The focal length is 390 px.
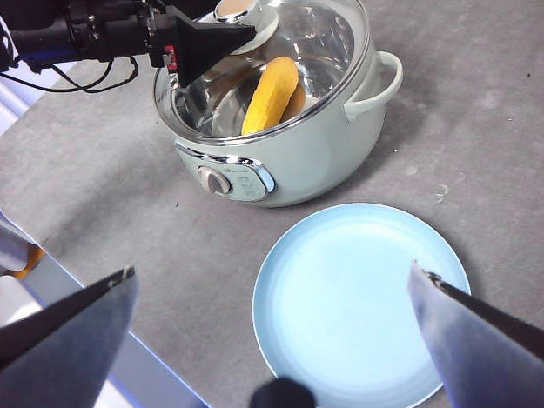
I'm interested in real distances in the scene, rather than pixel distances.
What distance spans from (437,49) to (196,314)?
0.452 meters

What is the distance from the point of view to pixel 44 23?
313 millimetres

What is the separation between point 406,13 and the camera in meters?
0.571

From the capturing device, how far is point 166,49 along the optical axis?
0.343 metres

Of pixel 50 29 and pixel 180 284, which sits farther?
pixel 180 284

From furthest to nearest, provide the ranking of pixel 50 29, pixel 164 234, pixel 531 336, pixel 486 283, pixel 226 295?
1. pixel 164 234
2. pixel 226 295
3. pixel 486 283
4. pixel 50 29
5. pixel 531 336

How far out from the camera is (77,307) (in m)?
0.098

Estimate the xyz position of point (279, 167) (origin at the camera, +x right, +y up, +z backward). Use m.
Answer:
(0.008, 0.036, -0.383)

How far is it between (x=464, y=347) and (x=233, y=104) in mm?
455

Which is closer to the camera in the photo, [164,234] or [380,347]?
[380,347]

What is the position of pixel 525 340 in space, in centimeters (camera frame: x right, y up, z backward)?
(5.6, -3.0, -8.6)

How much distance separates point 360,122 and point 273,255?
0.164 m

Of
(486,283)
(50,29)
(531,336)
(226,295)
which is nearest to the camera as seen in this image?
(531,336)

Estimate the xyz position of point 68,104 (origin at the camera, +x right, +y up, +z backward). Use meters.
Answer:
(-0.387, 0.189, -0.754)

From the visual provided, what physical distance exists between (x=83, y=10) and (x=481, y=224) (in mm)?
402

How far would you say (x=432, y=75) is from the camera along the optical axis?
0.496 metres

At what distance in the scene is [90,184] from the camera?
24.02 inches

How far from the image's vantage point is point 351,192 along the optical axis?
450 millimetres

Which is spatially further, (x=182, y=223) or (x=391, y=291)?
(x=182, y=223)

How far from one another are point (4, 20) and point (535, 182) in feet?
1.606

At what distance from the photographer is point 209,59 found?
372 millimetres

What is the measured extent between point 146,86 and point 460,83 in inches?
20.01

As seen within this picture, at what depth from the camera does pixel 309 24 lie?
1.526 feet
